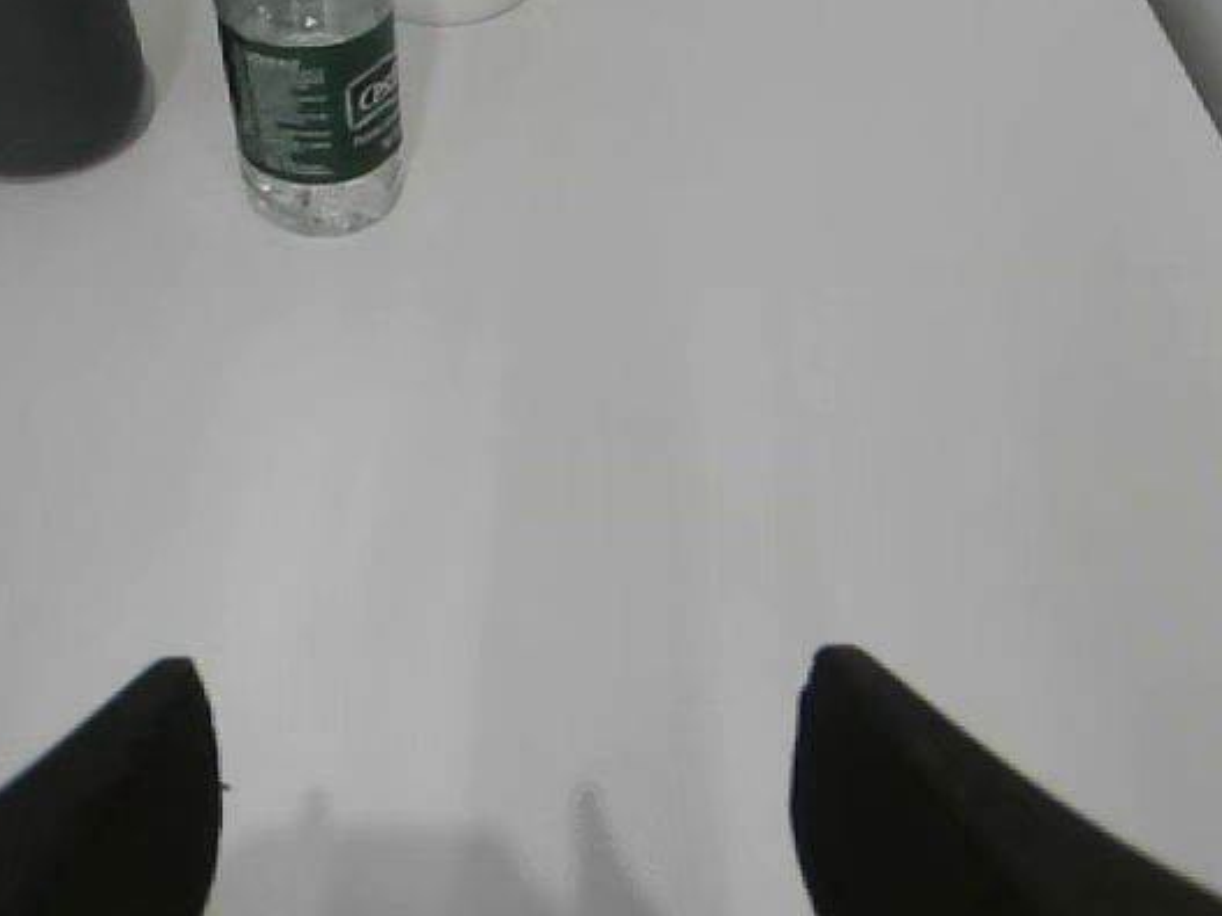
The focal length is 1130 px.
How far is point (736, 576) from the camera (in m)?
0.327
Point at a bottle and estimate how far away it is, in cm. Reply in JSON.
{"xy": [311, 54], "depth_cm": 34.0}
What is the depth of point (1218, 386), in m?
0.376
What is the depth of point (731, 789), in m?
0.290
